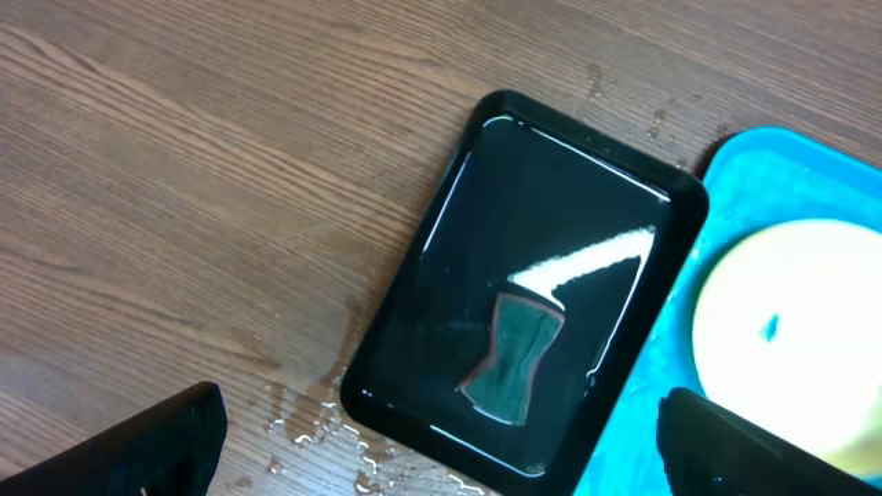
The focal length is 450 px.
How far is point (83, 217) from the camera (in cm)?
37.7
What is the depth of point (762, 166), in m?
0.357
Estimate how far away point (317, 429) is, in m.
0.365
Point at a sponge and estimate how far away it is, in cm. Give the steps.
Pixel: (517, 360)
Edge pixels: (486, 417), (532, 300)
Size in the image = sqrt((532 - 486)^2 + (417 - 300)^2) = 126 px
Real size: about 10.1 cm
Depth = focal length * real size / size in the image = 450 * 10.1 / 126 = 36.1 cm
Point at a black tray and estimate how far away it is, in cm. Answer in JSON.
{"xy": [551, 234], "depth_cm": 36.0}
